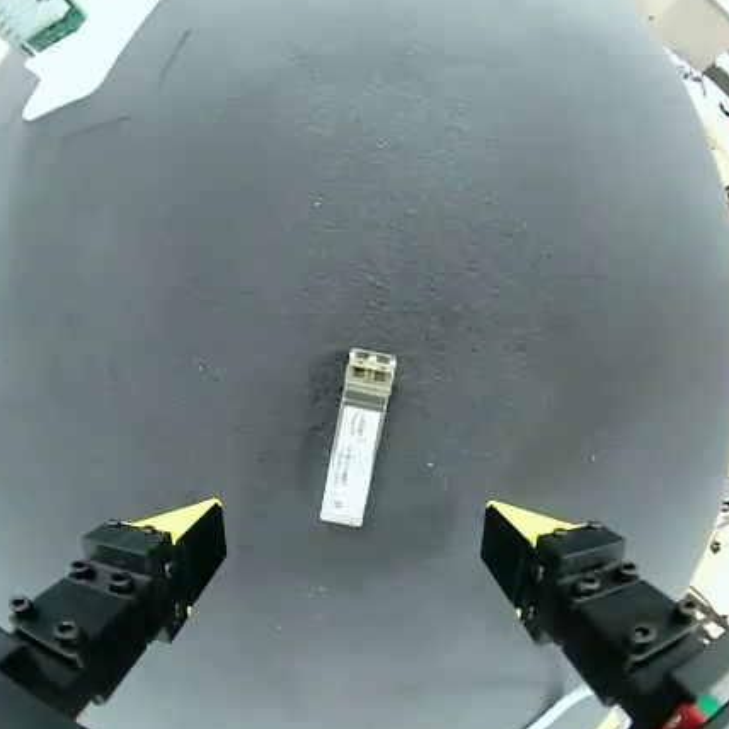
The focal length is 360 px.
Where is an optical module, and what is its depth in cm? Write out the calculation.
Position in the image: (358, 440)
Edge pixels: (335, 434), (378, 442)
Size in the image = sqrt((378 - 335)**2 + (442 - 434)**2) = 44 px
Real size ~ 1.3 cm
Depth = focal length * real size / size in the image = 360 * 1.3 / 44 = 10.6 cm
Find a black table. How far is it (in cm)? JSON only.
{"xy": [470, 215], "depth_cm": 10.8}
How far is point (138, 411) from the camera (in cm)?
11.3
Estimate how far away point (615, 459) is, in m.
0.11
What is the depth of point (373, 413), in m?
0.11
